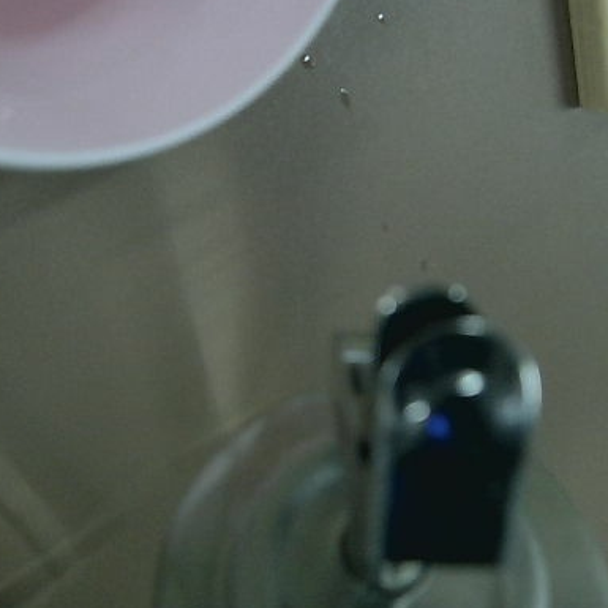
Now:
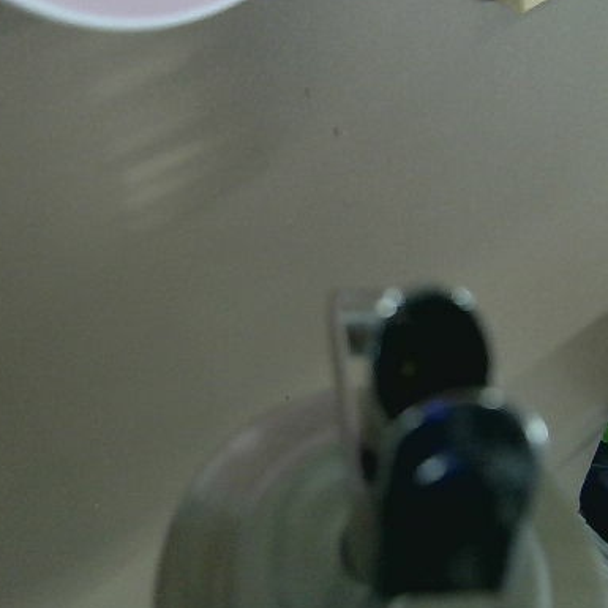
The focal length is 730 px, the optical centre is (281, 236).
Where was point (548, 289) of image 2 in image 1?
out of view
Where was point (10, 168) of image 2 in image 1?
[71, 341]
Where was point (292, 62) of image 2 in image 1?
[363, 197]
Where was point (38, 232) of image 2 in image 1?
[107, 407]
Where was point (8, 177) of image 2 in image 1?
[70, 351]
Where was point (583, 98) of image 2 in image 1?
out of view
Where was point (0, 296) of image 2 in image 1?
[72, 480]
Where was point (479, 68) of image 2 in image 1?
[576, 180]
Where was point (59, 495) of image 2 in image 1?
out of view
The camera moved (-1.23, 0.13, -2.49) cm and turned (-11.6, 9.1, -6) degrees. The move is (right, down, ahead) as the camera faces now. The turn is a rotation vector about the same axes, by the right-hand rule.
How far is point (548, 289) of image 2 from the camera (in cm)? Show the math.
Match in image 1: out of view, so can't triangulate
Depth by eye: about 57.2 cm
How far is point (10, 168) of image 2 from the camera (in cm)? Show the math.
Match in image 1: (71, 341)
Lens distortion: small
With the camera's turn undone = (71, 341) rotated by (11.6, -9.1, 6) degrees = (-63, 164)
Shift in x = -63 - 10 = -73 px
Pixels from centre = -63 - 281 = -344 px
Depth = (focal length * move right - pixels from centre * move ahead) / shift = (730 * (-1.23) - (-344) * (-2.49)) / (-73) = (-897.9 - 856.56) / (-73) = -1754.46 / (-73) = 24.0 cm
